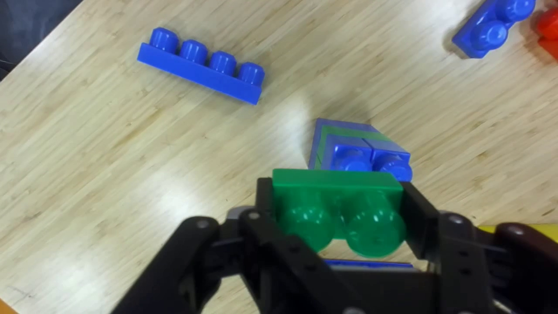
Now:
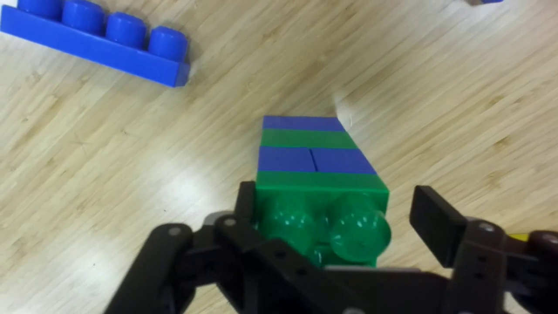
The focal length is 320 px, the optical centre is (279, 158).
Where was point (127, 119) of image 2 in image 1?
[209, 127]
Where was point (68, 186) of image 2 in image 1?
[152, 178]
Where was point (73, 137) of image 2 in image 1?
[163, 139]
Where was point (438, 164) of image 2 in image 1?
[437, 169]
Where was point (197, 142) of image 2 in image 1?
[259, 147]
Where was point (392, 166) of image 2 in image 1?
hidden
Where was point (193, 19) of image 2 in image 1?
[268, 58]
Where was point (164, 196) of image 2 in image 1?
[227, 188]
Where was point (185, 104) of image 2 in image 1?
[254, 118]
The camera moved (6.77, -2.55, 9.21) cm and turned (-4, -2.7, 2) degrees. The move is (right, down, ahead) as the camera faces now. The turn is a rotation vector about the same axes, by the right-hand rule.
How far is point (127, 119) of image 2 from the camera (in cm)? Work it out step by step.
In image 1: (209, 127)
Lens distortion: small
Corrected for the turn = (209, 127) rotated by (4, 2.7, -2) degrees = (223, 107)
Shift in x = 223 − 127 = 96 px
Pixels from centre = 223 − 279 = -56 px
Depth = (focal length × move right − pixels from centre × move ahead) ÷ shift = (320 × 6.77 − (-56) × 9.21) ÷ 96 = (2166.4 − (-515.76)) ÷ 96 = 2682.16 ÷ 96 = 27.9 cm
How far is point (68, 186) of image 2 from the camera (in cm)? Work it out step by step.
In image 1: (152, 178)
Lens distortion: small
Corrected for the turn = (152, 178) rotated by (4, 2.7, -2) degrees = (170, 160)
Shift in x = 170 − 68 = 102 px
Pixels from centre = 170 − 279 = -109 px
Depth = (focal length × move right − pixels from centre × move ahead) ÷ shift = (320 × 6.77 − (-109) × 9.21) ÷ 102 = (2166.4 − (-1003.89)) ÷ 102 = 3170.29 ÷ 102 = 31.1 cm
